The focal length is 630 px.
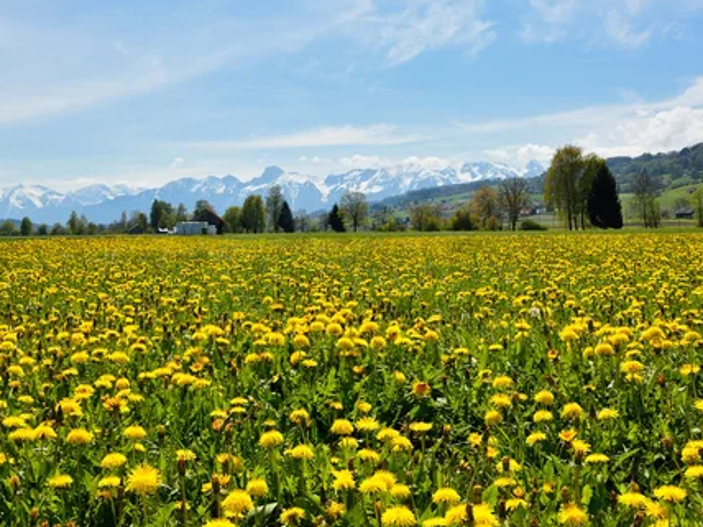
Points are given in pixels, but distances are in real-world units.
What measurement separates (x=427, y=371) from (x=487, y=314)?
9.65 feet

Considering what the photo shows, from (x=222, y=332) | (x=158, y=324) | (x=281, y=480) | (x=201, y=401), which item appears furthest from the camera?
(x=158, y=324)

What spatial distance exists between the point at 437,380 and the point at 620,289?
585 centimetres

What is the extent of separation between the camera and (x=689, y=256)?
16417mm

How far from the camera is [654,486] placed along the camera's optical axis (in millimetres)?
3925

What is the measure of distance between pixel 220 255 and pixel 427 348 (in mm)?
16646

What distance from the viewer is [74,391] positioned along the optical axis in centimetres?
506

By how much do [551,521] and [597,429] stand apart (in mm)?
1378

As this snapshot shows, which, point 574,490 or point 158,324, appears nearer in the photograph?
point 574,490

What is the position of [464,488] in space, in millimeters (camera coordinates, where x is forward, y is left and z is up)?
(3852, -688, -1374)

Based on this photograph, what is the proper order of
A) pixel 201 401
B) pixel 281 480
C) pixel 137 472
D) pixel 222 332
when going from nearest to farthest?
1. pixel 137 472
2. pixel 281 480
3. pixel 201 401
4. pixel 222 332

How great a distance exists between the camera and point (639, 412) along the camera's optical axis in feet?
16.1

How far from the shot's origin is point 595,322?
693 centimetres

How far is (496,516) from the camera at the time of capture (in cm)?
322

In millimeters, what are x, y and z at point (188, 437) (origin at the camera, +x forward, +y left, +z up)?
(4752, 1217, -1300)

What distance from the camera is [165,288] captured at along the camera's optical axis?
1199 cm

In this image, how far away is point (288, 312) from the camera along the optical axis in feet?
27.8

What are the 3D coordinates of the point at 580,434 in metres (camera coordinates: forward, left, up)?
(4.56, -1.67, -1.24)

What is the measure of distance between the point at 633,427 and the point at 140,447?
3.40 m

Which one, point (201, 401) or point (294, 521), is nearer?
point (294, 521)

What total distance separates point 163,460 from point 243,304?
597 centimetres

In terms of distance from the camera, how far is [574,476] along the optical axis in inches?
139

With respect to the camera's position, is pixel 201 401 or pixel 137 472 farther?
pixel 201 401
